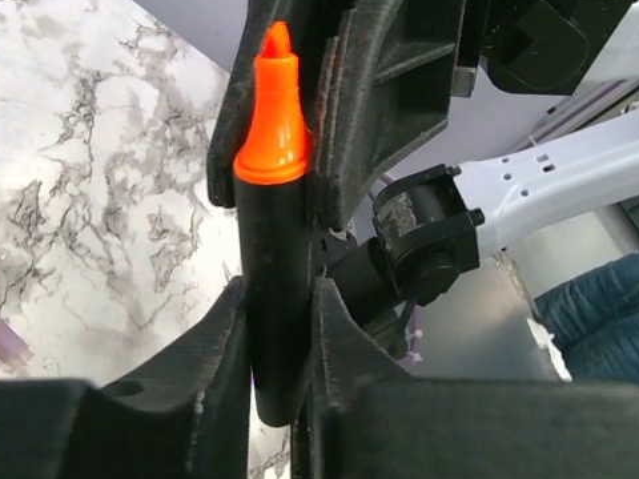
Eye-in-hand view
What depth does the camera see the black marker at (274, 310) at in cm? 11.8 cm
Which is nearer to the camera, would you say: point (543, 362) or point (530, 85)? Point (530, 85)
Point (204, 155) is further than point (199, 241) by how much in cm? 6.7 cm
